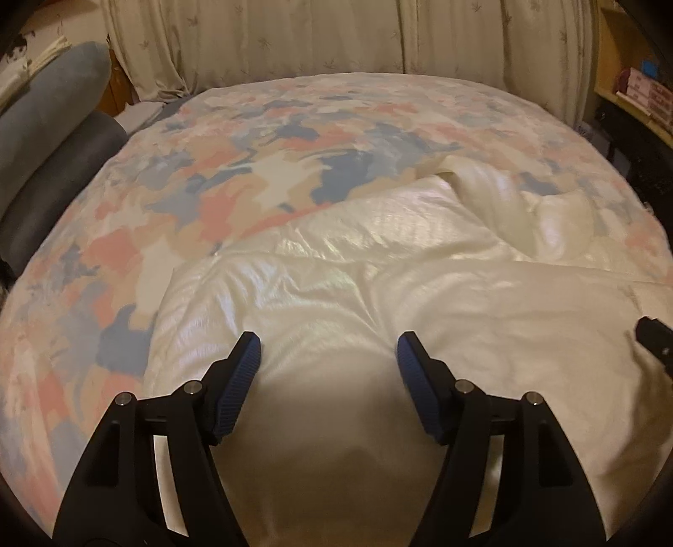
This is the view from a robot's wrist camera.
Based on this photo, what's the distance between the bed cover at 210,189 and the spot at pixel 206,152? No need to be exact.
Answer:
About 17 cm apart.
State how much farther from the camera the bed cover at 210,189 is than the spot at pixel 478,424. No need to be exact.
Answer:
About 28 cm.
quick q: the spot at pixel 345,50 farther from cam than the spot at pixel 158,199? Answer yes or no.
Answer:
Yes.
Which is closer to the camera if you compare the spot at pixel 259,152 and the spot at pixel 204,208?
Answer:
Closer: the spot at pixel 204,208
